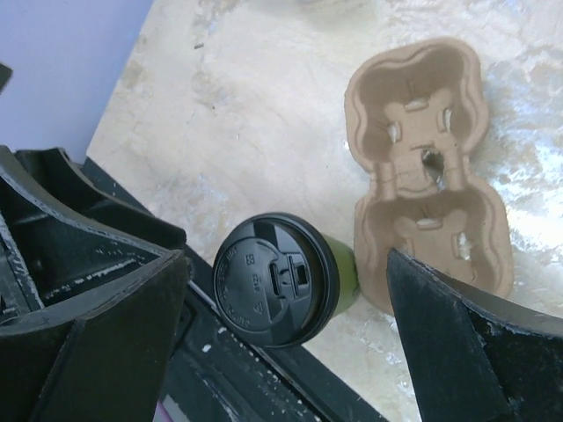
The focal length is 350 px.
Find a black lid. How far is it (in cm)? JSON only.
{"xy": [276, 281], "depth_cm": 21.5}
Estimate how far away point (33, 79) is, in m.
0.494
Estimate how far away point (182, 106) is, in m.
0.461
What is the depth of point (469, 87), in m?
0.245
